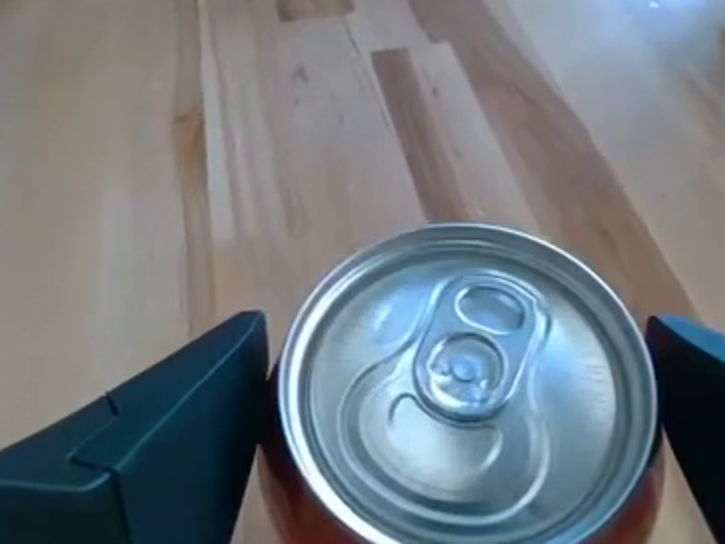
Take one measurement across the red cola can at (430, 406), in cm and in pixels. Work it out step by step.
Actual size ≈ 5.3 cm
Edges: (278, 406), (656, 406)
Size in pixels = 656 - 278 = 378 px
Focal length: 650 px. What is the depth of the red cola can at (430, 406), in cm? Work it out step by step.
Depth = focal length · actual size / size in pixels = 650 · 5.3 / 378 = 9.1 cm
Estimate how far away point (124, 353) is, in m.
0.232
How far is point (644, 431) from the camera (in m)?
0.088
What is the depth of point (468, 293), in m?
0.099
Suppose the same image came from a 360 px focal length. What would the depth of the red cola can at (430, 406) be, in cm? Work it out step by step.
Depth = focal length · actual size / size in pixels = 360 · 5.3 / 378 = 5.0 cm
